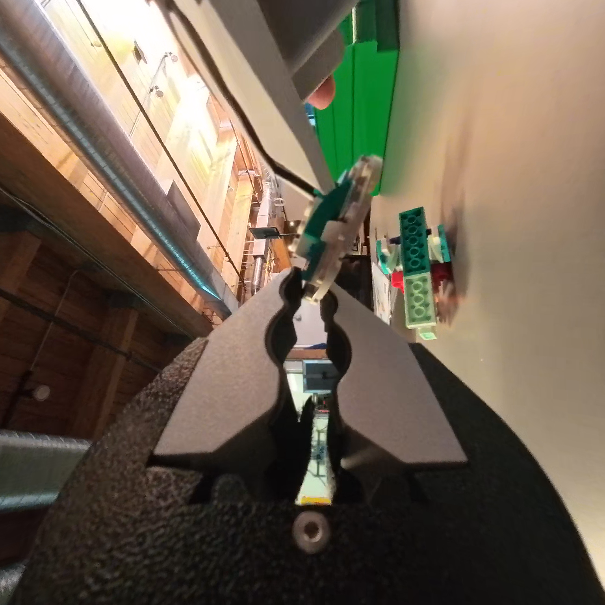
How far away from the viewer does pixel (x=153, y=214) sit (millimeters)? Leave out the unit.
3060
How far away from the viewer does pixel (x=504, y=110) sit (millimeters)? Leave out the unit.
124
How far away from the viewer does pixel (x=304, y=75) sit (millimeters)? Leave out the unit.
137
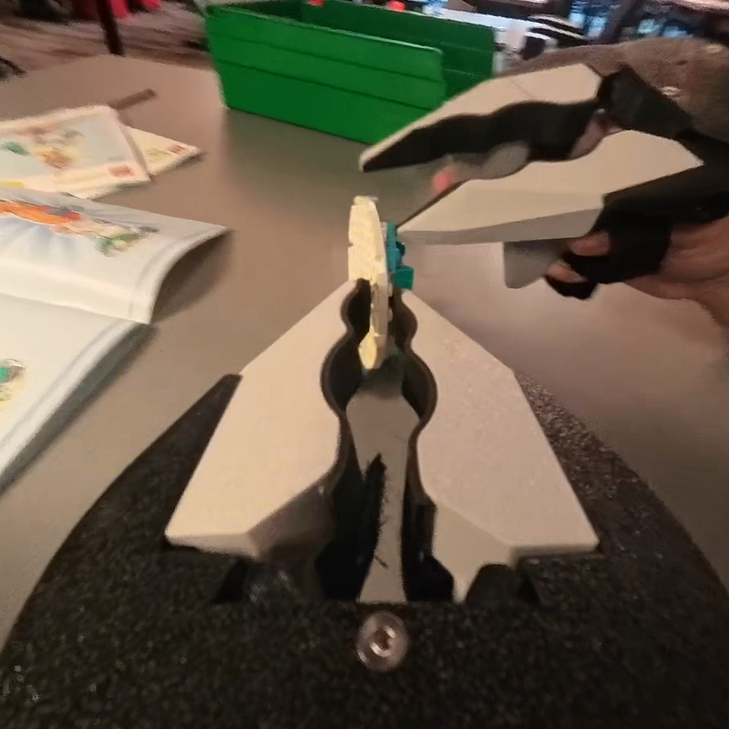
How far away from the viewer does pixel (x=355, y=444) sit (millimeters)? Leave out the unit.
206
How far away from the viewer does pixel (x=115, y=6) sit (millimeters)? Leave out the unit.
4303
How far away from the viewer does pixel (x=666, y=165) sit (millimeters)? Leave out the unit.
137
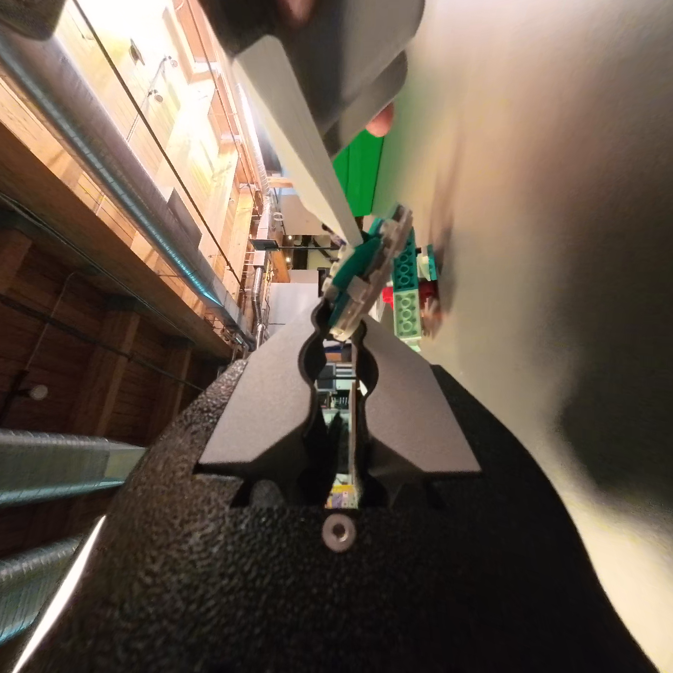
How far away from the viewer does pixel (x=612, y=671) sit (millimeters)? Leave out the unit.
37
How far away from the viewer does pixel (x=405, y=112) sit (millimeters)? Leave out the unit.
278
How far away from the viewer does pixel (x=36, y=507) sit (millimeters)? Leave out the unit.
2410
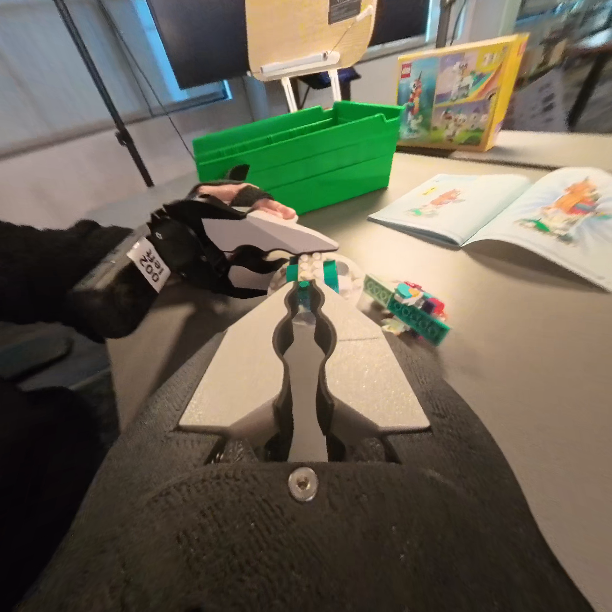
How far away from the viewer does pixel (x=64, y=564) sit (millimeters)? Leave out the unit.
44
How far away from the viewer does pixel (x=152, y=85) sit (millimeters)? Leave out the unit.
2165
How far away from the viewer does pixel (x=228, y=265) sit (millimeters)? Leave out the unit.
228
